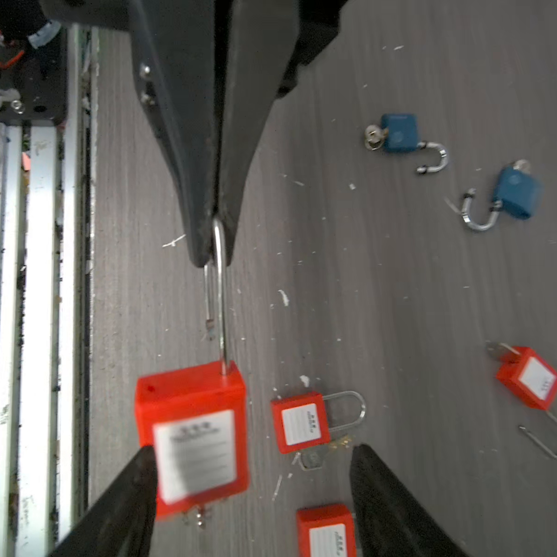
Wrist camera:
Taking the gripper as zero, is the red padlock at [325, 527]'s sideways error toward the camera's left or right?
right
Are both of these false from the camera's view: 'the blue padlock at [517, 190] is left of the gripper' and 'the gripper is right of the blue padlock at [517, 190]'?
yes
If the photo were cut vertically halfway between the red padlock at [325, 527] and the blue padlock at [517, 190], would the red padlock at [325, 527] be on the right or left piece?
left
